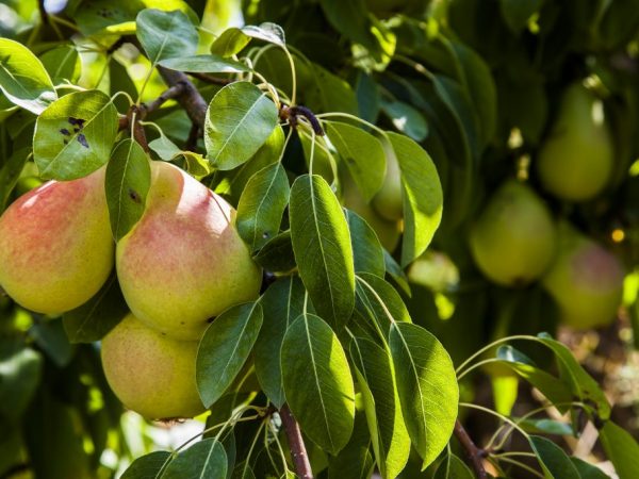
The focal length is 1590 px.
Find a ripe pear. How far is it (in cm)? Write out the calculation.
Pixel: (184, 258)
Edge pixels: (178, 168), (189, 339)
Size in pixels = √((189 − 178)² + (339 − 168)²) = 171 px
True size ≈ 8.5 cm
Distance from the camera = focal length × true size / size in pixels = 1590 × 8.5 / 171 = 79.0 cm
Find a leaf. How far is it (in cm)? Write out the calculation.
Pixel: (323, 248)
Edge pixels: (306, 175), (340, 327)
Size in pixels = √((340 − 306)² + (327 − 175)²) = 156 px
True size ≈ 7.6 cm
Distance from the camera = focal length × true size / size in pixels = 1590 × 7.6 / 156 = 77.5 cm
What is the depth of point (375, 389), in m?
0.796
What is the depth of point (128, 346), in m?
0.838
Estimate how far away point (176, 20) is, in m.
0.895
